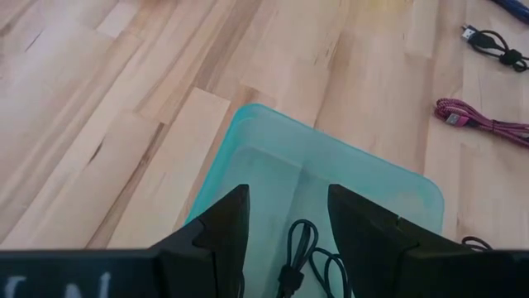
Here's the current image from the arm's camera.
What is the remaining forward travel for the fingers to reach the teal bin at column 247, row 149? 15.8 centimeters
